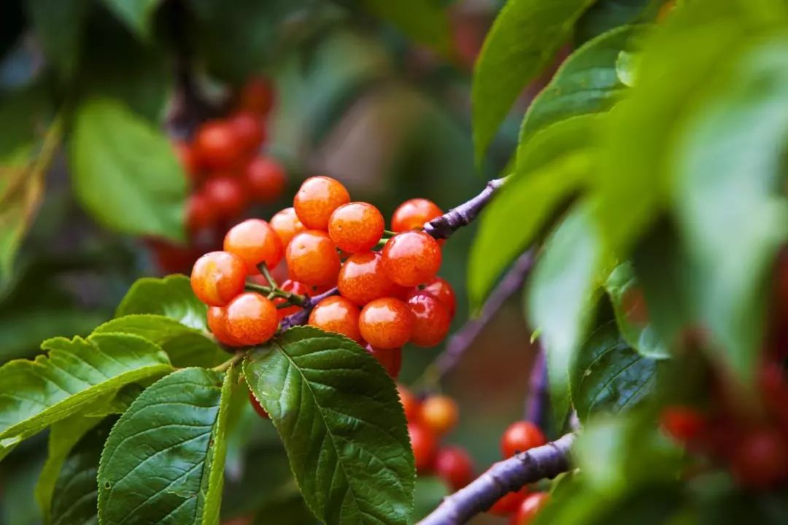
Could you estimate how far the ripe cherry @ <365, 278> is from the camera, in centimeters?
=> ~22.3 cm
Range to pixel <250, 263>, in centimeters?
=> ~23.2 cm
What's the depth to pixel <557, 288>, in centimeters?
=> ~16.8 cm
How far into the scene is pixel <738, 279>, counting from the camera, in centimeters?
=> ~15.5 cm
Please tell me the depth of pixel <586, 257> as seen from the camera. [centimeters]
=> ~16.9 cm
